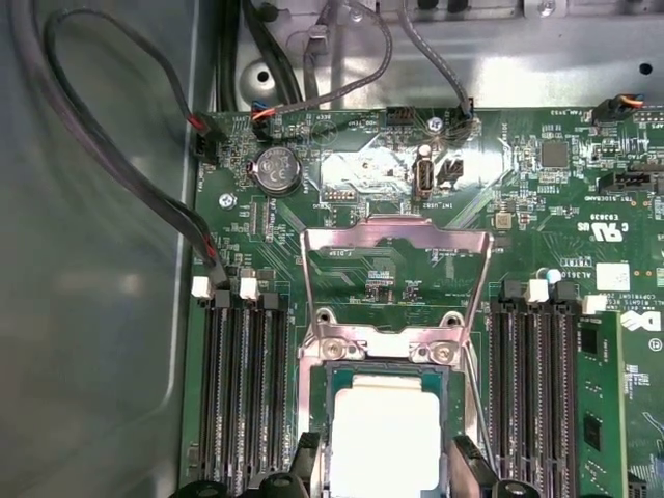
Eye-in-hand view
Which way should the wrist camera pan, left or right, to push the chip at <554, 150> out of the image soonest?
left
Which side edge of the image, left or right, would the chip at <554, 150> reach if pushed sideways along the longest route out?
left
